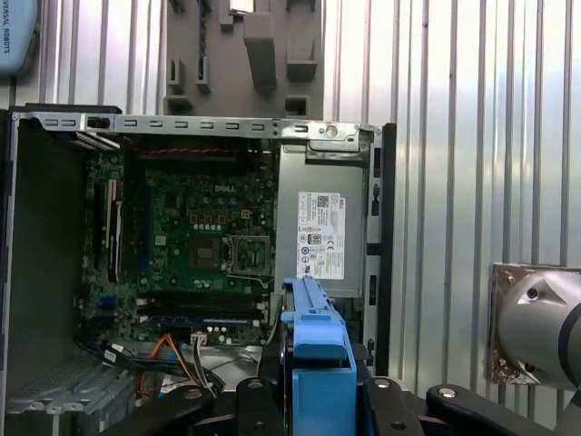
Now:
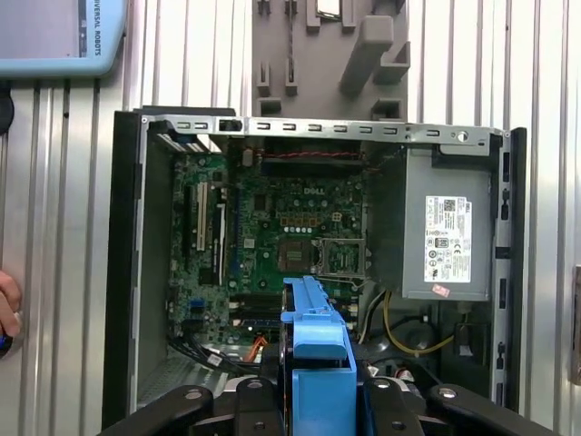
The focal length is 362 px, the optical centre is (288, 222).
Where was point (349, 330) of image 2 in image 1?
[260, 327]
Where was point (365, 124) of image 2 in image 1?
[232, 121]
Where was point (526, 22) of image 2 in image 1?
[444, 19]
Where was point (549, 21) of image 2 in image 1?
[466, 19]
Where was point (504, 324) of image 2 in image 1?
[374, 321]
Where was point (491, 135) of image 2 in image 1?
[360, 131]
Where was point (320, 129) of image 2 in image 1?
[186, 126]
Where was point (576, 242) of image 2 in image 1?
[493, 240]
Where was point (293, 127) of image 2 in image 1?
[160, 124]
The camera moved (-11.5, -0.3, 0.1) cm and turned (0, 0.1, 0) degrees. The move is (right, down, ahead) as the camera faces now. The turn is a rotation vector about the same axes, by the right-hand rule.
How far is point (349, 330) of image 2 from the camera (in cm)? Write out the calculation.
Match in image 1: (260, 327)
Lens distortion: small
Without the rotation = (260, 327) rotated by (0, -0.1, 0) degrees = (259, 327)
Disparity in x = 259 - 349 = -90 px
Pixels from centre = 259 - 288 = -29 px
Depth = (focal length * move right - pixels from centre * move ahead) / disparity = (362 * (-11.5) - (-29) * 0.1) / (-90) = (-4163 - (-2.9)) / (-90) = -4160.1 / (-90) = 46.2 cm
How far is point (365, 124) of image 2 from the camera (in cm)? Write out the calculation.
Match in image 1: (232, 121)
Lens distortion: small
Without the rotation = (232, 121) rotated by (0, -0.1, 0) degrees = (231, 121)
Disparity in x = 231 - 365 = -134 px
Pixels from centre = 231 - 288 = -57 px
Depth = (focal length * move right - pixels from centre * move ahead) / disparity = (362 * (-11.5) - (-57) * 0.1) / (-134) = (-4163 - (-5.7)) / (-134) = -4157.3 / (-134) = 31.0 cm
